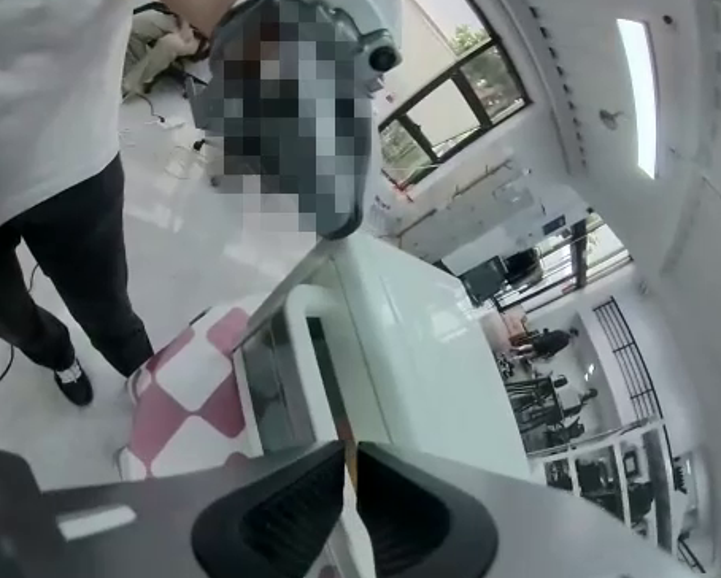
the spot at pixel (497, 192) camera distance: 277 cm
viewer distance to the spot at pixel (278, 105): 9 cm
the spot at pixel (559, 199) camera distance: 316 cm
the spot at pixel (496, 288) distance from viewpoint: 387 cm
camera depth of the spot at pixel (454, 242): 343 cm
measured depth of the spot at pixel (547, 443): 251 cm
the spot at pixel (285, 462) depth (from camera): 7 cm
